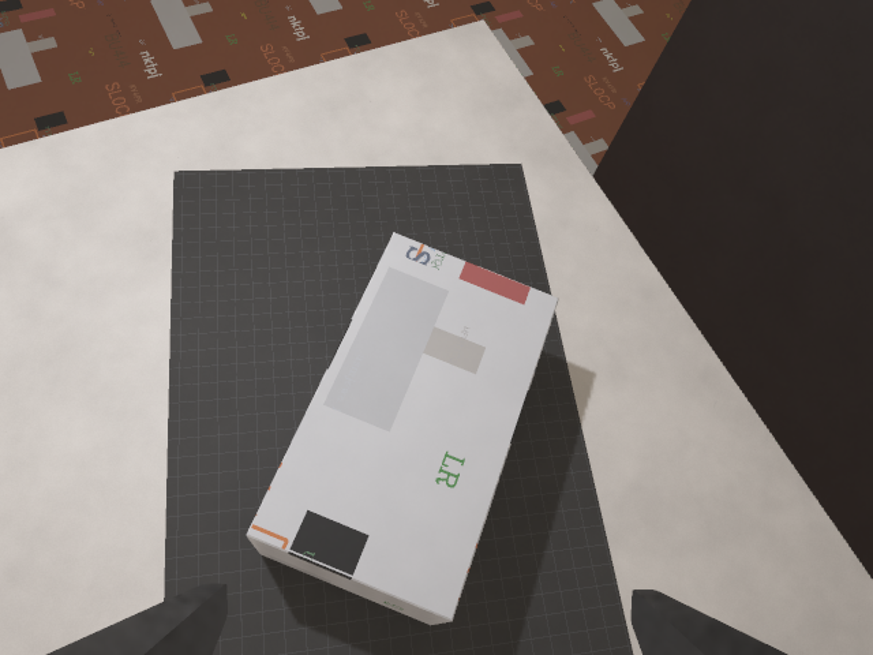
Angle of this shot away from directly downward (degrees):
26
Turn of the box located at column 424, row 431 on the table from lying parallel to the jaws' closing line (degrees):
70
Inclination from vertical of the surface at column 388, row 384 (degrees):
90
